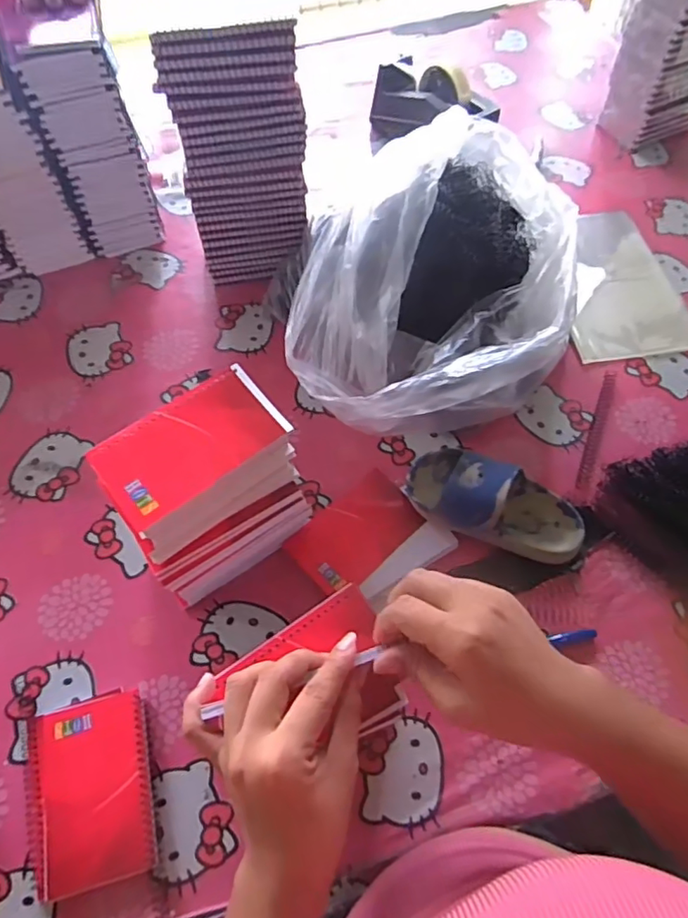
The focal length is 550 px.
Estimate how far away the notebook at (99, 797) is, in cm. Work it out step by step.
Opposite edges: (81, 702), (98, 888)
Physical size across the view ≈ 15.2 cm
Apparent size = sqrt((98 - 81)^2 + (888 - 702)^2) = 187 px
Distance from the camera = focal length * physical size / apparent size = 550 * 15.2 / 187 = 44.7 cm
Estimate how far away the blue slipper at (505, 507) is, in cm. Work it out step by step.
Opposite edges: (409, 470), (585, 536)
Physical size across the view ≈ 18.7 cm
Apparent size = sqrt((585 - 409)^2 + (536 - 470)^2) = 188 px
Distance from the camera = focal length * physical size / apparent size = 550 * 18.7 / 188 = 54.7 cm
